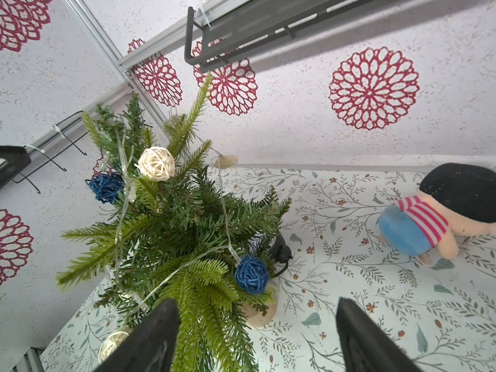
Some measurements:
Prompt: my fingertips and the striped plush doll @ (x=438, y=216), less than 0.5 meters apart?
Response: Yes

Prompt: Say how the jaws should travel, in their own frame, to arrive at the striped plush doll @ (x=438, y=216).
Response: Right by 0.275 meters; down by 0.098 meters; forward by 0.221 meters

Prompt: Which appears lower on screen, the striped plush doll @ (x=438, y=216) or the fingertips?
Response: The fingertips

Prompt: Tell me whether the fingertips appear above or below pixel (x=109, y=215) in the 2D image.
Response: Below

